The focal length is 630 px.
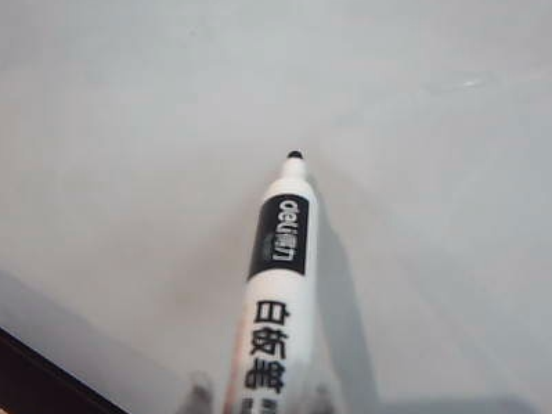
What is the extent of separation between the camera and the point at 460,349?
19.3 cm

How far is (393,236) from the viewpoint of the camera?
19.2cm

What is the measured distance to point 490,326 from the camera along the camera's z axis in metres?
0.18

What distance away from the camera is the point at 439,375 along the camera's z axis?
0.20 meters

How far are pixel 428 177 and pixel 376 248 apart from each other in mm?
34

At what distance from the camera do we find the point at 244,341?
0.12 meters

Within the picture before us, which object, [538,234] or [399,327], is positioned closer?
[538,234]

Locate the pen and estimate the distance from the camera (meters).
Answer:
[276, 297], 0.122 meters

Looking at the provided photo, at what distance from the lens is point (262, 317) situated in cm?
11.8

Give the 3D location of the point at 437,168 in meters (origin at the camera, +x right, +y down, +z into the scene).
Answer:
(0.045, -0.011, 0.172)

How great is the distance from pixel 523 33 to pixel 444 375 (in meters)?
0.11

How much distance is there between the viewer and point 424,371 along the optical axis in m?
0.21

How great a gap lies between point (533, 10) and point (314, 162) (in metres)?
0.08

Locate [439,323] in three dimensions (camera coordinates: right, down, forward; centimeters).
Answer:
(5.0, 3.6, 19.5)

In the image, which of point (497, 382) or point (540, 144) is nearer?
point (540, 144)

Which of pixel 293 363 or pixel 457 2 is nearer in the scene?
pixel 293 363

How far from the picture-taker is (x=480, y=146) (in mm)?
160

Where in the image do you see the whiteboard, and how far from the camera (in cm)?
[489, 36], 14.6 cm

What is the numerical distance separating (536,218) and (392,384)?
90mm
